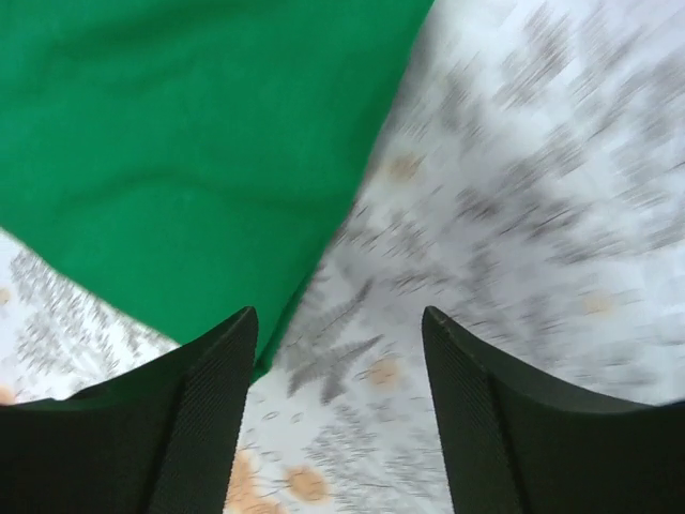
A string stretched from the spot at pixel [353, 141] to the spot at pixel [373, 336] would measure 9.0 cm.
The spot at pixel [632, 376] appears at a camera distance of 17.1 cm.
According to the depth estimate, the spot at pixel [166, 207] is 20.7 cm from the camera.
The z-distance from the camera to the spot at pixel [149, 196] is 20.8 cm.
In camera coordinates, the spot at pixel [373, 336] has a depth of 20.1 cm.
